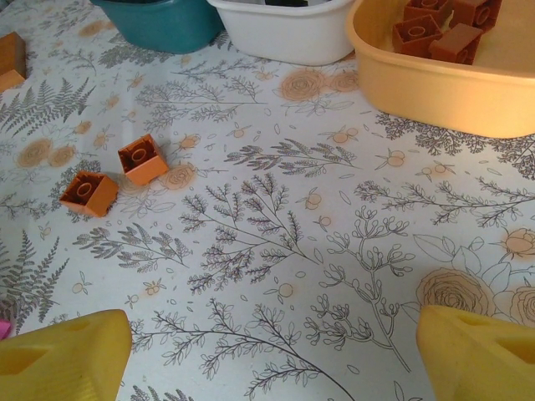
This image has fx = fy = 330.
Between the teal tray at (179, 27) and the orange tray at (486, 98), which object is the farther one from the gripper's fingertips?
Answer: the teal tray
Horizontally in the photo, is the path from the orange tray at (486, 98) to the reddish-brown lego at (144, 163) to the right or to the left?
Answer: left
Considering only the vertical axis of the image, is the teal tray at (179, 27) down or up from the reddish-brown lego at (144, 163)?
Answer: up
